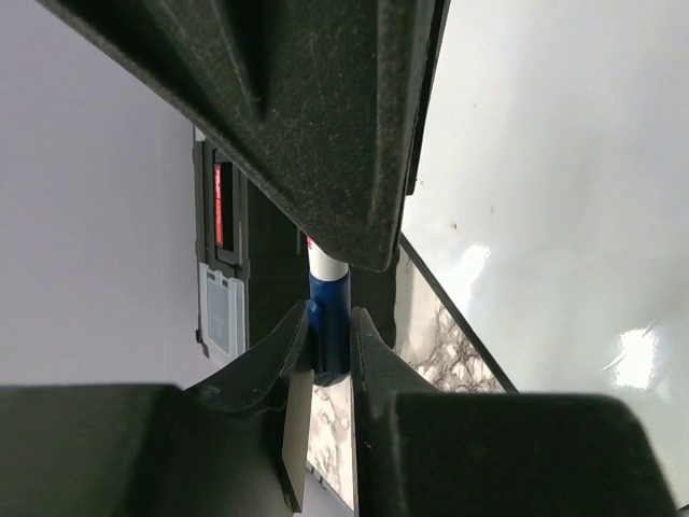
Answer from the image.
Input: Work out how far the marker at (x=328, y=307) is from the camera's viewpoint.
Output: 11.4 centimeters.
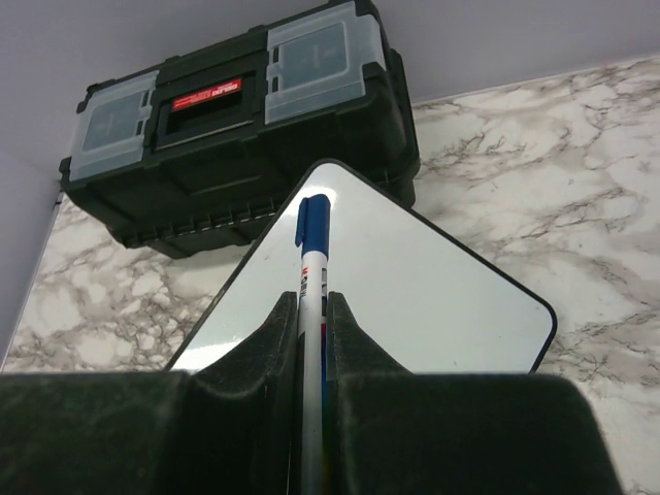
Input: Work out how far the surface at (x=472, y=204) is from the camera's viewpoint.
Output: 52.0 centimeters.
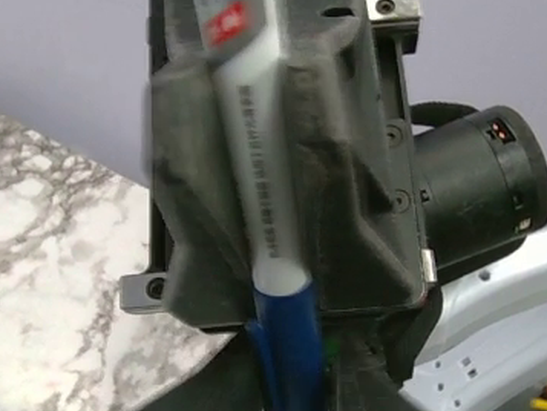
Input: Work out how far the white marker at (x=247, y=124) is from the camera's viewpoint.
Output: 9.0 centimeters.
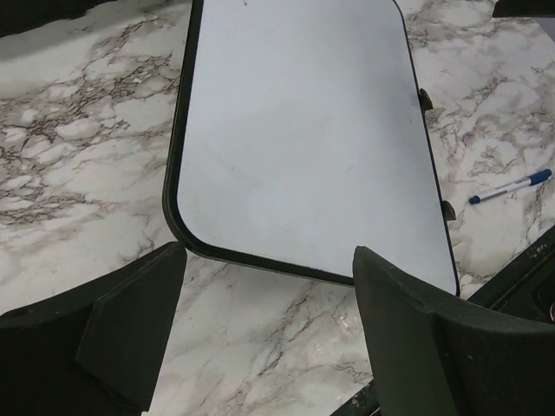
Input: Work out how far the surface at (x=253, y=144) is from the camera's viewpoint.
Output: 22.3 centimeters.
